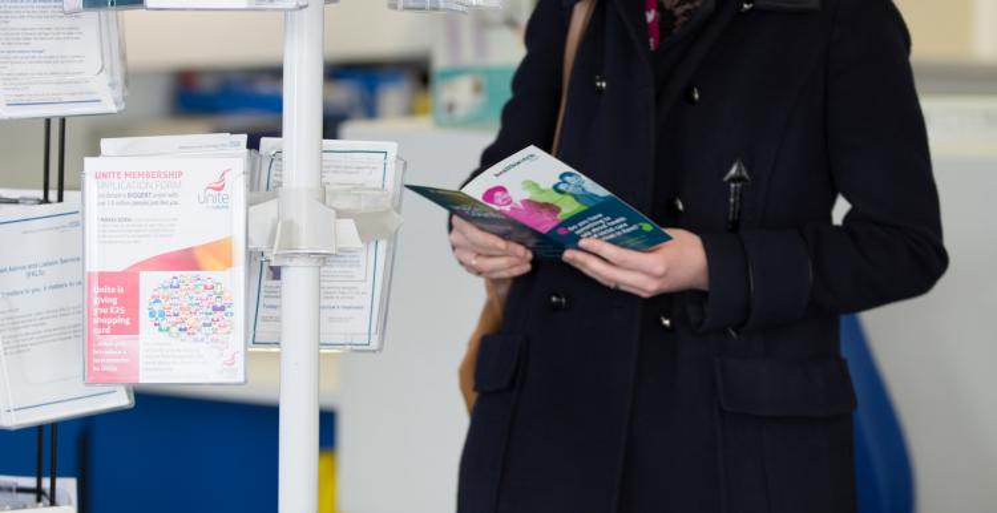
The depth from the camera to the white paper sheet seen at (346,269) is 199 cm.
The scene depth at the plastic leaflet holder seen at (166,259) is 187 cm.
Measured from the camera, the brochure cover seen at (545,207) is 222 cm away.
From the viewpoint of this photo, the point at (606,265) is 235 cm away.
